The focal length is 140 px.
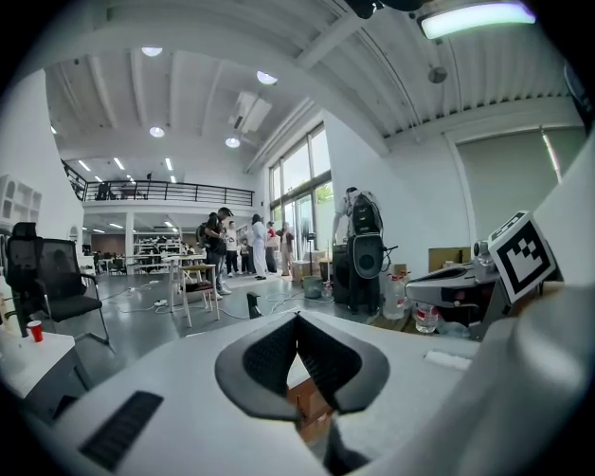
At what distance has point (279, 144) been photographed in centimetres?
456.0

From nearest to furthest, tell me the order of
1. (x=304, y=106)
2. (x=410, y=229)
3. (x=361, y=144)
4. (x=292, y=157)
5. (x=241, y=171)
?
(x=410, y=229), (x=361, y=144), (x=304, y=106), (x=292, y=157), (x=241, y=171)

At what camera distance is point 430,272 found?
1.628 meters

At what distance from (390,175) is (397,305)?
2.004 meters

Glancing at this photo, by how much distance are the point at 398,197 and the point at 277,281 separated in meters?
3.090

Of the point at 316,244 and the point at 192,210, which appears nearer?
the point at 316,244

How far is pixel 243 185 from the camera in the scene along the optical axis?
19.935ft

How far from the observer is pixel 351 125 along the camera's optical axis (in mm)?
1506

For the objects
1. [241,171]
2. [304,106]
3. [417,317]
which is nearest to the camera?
[417,317]

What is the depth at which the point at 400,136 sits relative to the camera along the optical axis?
5.867 feet

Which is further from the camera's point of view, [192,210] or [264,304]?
[192,210]

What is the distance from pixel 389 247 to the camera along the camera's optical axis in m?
2.153

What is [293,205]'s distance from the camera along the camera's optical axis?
15.238 ft

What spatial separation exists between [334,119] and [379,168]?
70.58 inches

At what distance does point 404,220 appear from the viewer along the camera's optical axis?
1957 millimetres

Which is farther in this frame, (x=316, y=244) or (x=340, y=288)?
(x=316, y=244)

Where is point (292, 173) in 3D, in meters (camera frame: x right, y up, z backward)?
(-0.182, 2.223, -4.727)

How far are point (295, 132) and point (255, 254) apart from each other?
388.5cm

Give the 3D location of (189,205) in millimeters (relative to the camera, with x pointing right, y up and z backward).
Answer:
(-4130, 1254, -4648)

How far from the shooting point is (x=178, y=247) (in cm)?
467.3

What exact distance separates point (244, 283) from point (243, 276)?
840 millimetres

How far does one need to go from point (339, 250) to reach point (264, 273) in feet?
7.840

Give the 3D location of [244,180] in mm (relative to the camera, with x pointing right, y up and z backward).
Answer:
(-2415, 2643, -6128)
